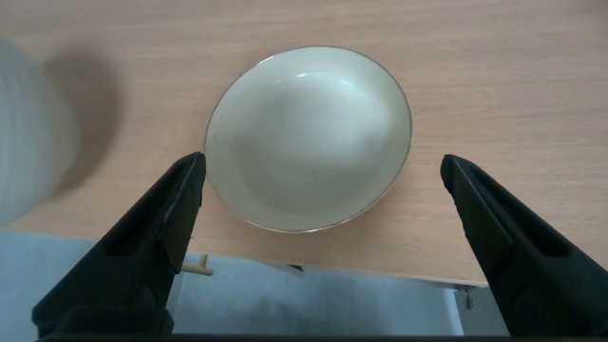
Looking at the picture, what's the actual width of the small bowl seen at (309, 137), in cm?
15.7 centimeters
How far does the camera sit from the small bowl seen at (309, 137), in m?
0.249 meters
